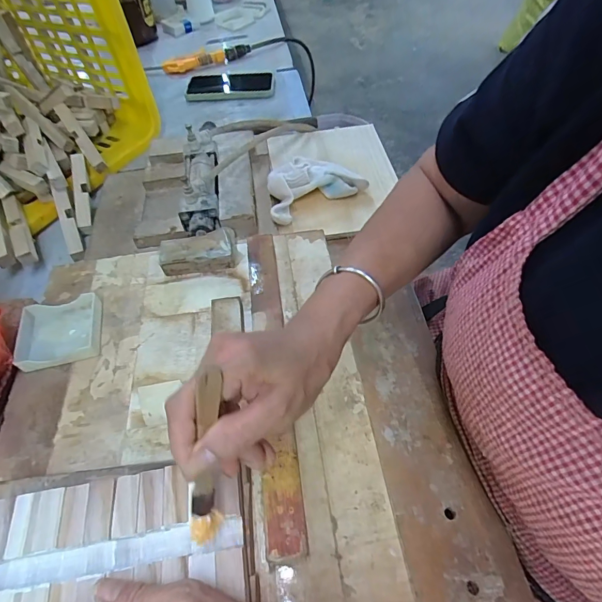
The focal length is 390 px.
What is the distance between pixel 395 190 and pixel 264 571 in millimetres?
314

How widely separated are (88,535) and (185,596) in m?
0.092

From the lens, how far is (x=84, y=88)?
2.205 feet

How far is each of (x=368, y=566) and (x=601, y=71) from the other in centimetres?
31.1

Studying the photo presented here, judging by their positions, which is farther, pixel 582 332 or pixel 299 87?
pixel 299 87

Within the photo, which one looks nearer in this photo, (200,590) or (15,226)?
(200,590)

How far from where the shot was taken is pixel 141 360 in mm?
366

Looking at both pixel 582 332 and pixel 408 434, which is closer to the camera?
pixel 582 332

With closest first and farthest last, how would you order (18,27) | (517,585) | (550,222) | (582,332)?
(582,332), (550,222), (517,585), (18,27)

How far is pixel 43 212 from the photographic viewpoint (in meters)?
0.553

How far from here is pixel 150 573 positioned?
0.236m

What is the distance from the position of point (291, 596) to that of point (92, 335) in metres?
0.294

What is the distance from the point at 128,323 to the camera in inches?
15.64

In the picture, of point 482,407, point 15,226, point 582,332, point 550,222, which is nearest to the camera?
point 582,332

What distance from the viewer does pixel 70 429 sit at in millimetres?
331

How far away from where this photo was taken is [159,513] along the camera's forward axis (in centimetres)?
25.5

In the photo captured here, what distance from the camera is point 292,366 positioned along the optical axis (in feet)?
0.725

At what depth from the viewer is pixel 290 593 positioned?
25.7 cm

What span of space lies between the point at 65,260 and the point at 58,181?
11.3cm

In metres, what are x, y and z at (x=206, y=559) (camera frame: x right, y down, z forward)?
(-0.061, 0.166, 0.239)

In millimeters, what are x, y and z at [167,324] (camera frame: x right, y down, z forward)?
(-137, 25, 389)

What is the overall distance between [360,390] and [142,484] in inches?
7.49

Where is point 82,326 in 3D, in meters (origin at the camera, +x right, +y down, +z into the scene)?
(-0.229, 0.027, 0.394)
